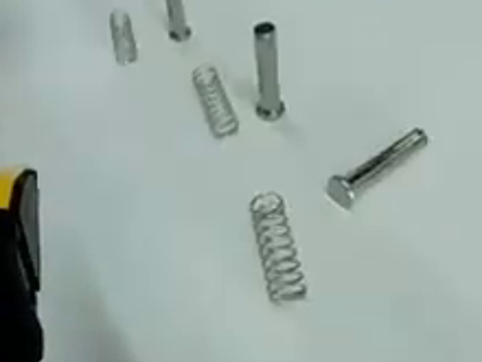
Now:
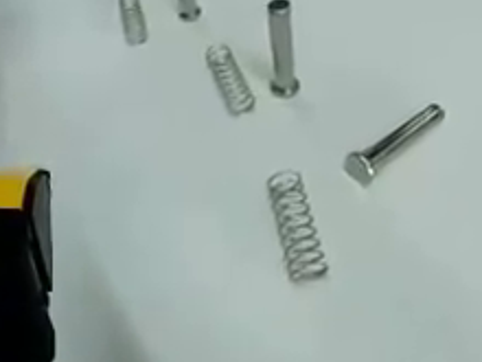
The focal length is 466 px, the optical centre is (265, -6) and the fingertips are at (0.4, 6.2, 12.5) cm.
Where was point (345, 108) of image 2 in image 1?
[330, 130]
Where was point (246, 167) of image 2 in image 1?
[230, 189]
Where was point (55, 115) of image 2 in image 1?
[47, 130]
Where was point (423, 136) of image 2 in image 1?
[406, 159]
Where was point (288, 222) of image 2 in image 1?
[268, 244]
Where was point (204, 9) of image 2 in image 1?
[194, 30]
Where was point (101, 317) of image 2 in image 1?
[96, 333]
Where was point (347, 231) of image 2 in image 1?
[328, 253]
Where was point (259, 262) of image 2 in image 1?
[243, 281]
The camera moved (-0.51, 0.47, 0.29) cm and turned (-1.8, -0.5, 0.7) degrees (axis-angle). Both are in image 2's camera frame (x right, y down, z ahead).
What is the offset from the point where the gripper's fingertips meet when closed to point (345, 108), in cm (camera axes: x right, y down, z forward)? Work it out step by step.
Same point in image 1: (330, 130)
Lens distortion: small
With the camera's turn undone = (330, 130) rotated by (1.8, 0.5, -0.7) degrees = (335, 114)
Disparity in x = 335 - 345 = -10 px
Pixels from centre = 335 - 265 = 70 px
Depth = (focal length · move right - pixels from centre · move ahead) / disparity = (466 · (-0.51) - 70 · 0.29) / (-10) = (-237.66 - 20.3) / (-10) = -257.96 / (-10) = 25.8 cm
Right of the camera ≈ 4.6 cm
Down from the camera ≈ 6.5 cm
Offset = (right, down, depth) - fingertips = (4.6, 6.5, 25.8) - (0.4, 6.2, 12.5) = (4.2, 0.3, 13.3) cm
Is that point where the fingertips would close? no
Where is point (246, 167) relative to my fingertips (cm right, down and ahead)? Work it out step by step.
Same point in image 1: (230, 189)
Lens distortion: too large to triangulate
Depth by eye ≈ 21.7 cm
Right of the camera ≈ -0.9 cm
Down from the camera ≈ 8.5 cm
Offset = (right, down, depth) - fingertips = (-0.9, 8.5, 21.7) - (0.4, 6.2, 12.5) = (-1.3, 2.3, 9.2) cm
Is that point where the fingertips would close? no
